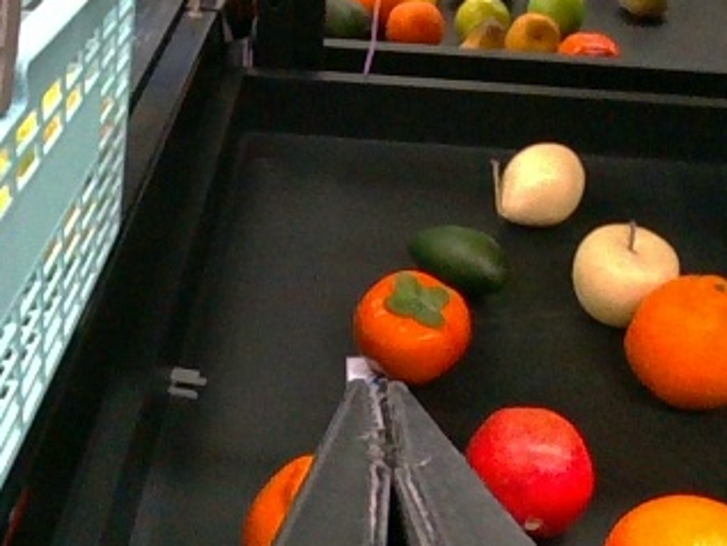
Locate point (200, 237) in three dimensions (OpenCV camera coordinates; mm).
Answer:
(-135, -30, 748)

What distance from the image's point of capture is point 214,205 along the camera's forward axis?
81.2cm

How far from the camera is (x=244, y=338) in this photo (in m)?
0.715

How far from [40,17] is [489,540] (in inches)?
11.01

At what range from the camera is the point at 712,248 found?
874 mm

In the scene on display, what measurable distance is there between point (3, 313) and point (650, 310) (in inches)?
19.66

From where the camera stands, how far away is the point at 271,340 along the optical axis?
28.18 inches

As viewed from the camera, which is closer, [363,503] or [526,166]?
[363,503]

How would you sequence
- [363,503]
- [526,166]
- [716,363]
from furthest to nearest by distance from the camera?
[526,166]
[716,363]
[363,503]

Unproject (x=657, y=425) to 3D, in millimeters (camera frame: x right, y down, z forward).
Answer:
(208, 108, 677)

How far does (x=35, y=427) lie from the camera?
1.356ft

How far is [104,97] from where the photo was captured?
432mm

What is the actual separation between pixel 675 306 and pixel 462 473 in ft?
2.076

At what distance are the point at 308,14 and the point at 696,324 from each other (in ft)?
1.753

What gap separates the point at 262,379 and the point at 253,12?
496 millimetres

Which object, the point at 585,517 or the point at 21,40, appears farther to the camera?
the point at 585,517

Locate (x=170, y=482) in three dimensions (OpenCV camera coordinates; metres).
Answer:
(-0.125, 0.134, 0.589)

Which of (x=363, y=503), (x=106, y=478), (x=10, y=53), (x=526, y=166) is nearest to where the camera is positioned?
(x=363, y=503)

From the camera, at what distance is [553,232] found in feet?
2.886

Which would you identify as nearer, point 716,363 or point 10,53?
point 10,53

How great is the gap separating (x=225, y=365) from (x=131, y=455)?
0.155 metres

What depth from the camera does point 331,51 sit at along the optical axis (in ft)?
3.394

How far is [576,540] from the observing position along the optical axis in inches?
23.02
